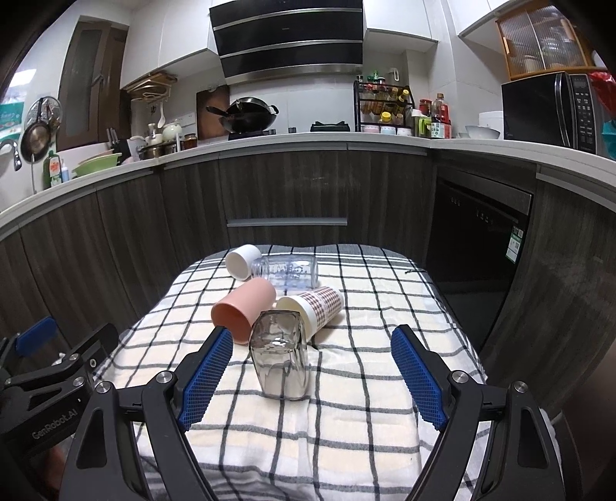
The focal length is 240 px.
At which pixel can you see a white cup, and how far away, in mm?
(243, 260), 488 mm

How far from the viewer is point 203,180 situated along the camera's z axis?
1.04m

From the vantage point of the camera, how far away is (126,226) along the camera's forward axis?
839 millimetres

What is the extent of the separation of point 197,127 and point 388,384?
1.87 meters

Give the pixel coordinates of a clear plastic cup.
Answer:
[287, 272]

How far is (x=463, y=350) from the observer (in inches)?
11.21

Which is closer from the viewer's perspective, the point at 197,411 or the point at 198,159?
the point at 197,411

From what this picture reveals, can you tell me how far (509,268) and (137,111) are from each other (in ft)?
7.79

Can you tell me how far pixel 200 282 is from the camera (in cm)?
50.7

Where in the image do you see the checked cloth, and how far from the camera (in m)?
(347, 385), 0.269 m

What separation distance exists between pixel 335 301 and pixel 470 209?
613 millimetres

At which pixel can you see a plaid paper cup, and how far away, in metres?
(314, 308), 0.327 metres

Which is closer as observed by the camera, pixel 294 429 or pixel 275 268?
pixel 294 429

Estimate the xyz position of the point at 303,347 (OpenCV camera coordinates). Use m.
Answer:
(-0.008, 0.086, 0.240)

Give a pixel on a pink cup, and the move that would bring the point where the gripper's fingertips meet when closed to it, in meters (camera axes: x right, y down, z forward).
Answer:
[243,310], offset (-0.096, 0.027, 0.186)

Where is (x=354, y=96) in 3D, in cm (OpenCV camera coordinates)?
(28.0, -108.6, 123.2)

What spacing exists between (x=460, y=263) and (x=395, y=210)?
408 mm

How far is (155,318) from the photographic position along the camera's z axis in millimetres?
385

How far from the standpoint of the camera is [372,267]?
0.55m

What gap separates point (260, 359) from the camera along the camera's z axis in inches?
8.73

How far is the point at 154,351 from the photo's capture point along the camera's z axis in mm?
308

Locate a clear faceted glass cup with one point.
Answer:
[280,355]
